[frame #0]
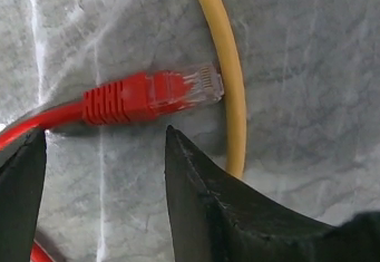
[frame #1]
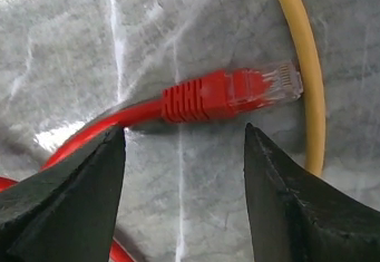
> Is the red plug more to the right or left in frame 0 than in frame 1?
left
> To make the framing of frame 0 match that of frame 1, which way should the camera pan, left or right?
left
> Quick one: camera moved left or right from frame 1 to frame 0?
right
